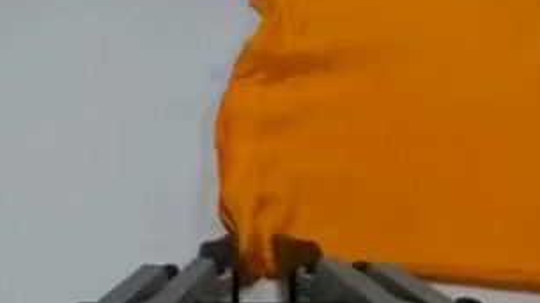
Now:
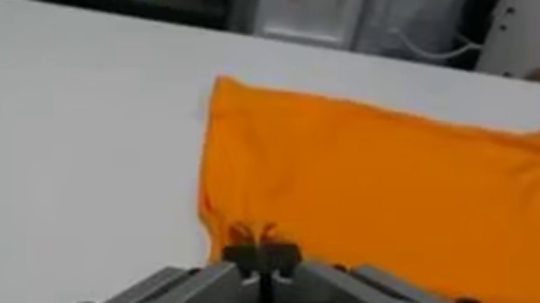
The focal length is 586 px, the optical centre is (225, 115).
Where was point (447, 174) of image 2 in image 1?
[496, 19]
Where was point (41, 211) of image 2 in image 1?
[100, 42]
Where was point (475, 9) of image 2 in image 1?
out of view
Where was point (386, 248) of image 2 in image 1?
[434, 72]
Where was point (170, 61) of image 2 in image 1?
out of view
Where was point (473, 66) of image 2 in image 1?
out of view
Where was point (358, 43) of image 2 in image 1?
out of view
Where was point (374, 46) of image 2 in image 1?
out of view
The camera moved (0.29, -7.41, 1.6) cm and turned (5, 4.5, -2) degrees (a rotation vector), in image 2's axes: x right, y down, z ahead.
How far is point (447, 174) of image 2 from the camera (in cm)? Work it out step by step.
Same point in image 1: (496, 19)
Lens distortion: small
Without the rotation = (496, 19) rotated by (-5, -4.5, 2) degrees = (442, 81)
Shift in y = 81 - 174 = -93 px
Pixels from centre = 81 - 115 = -34 px
Depth = (focal length * move down - pixels from centre * move ahead) / shift = (586 * (-7.41) - (-34) * 1.6) / (-93) = (-4342.26 - (-54.4)) / (-93) = -4287.86 / (-93) = 46.1 cm
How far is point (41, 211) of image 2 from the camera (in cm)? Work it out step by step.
Same point in image 1: (100, 42)
Lens distortion: small
Without the rotation = (100, 42) rotated by (-5, -4.5, 2) degrees = (54, 87)
Shift in y = 87 - 211 = -124 px
Pixels from centre = 87 - 115 = -28 px
Depth = (focal length * move down - pixels from centre * move ahead) / shift = (586 * (-7.41) - (-28) * 1.6) / (-124) = (-4342.26 - (-44.8)) / (-124) = -4297.46 / (-124) = 34.7 cm
